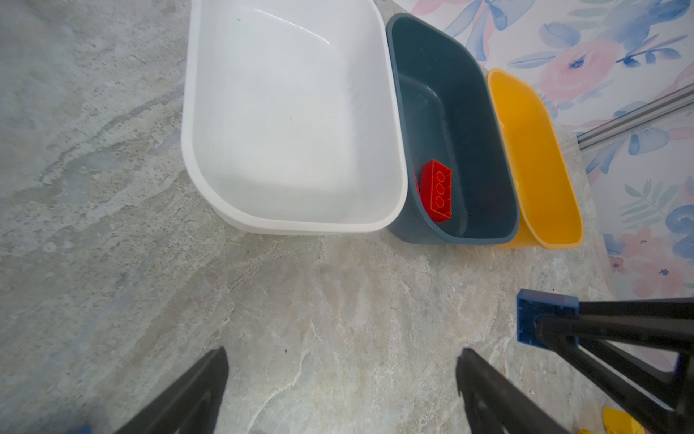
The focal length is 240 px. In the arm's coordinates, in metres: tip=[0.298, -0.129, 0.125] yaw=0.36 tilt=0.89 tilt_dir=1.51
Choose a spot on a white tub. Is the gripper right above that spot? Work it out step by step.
White tub: at (292, 137)
Where the gripper would land: (273, 336)
Offset right in the picture ≈ 0.003 m
Offset up in the picture ≈ 0.168 m
Picture right, in the arm's axes = (cos(yaw), sin(yaw)) = (cos(0.36), sin(0.36)) = (0.936, 0.352)
Picture up, in the arm's axes = (-sin(yaw), cos(yaw)) = (-0.352, 0.936)
Move = offset right × picture right + offset up × picture up = 0.003 × (0.936, 0.352) + 0.168 × (-0.352, 0.936) = (-0.056, 0.158) m
New position = tip + move = (0.298, -0.129) + (-0.056, 0.158) = (0.242, 0.029) m
Distance to move = √((-0.056)² + 0.158²) = 0.168 m
Lined up (within 0.02 m)? 0.168 ≥ 0.02, so no
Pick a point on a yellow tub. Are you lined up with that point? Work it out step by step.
Yellow tub: at (550, 228)
Where the gripper would land: (273, 336)
Offset right in the picture ≈ 0.410 m
Offset up in the picture ≈ 0.127 m
Picture right, in the arm's axes = (cos(yaw), sin(yaw)) = (cos(0.36), sin(0.36)) = (0.936, 0.352)
Picture up, in the arm's axes = (-sin(yaw), cos(yaw)) = (-0.352, 0.936)
Move = offset right × picture right + offset up × picture up = 0.410 × (0.936, 0.352) + 0.127 × (-0.352, 0.936) = (0.339, 0.263) m
New position = tip + move = (0.298, -0.129) + (0.339, 0.263) = (0.637, 0.134) m
Distance to move = √(0.339² + 0.263²) = 0.429 m
Lined up (within 0.02 m)? 0.429 ≥ 0.02, so no
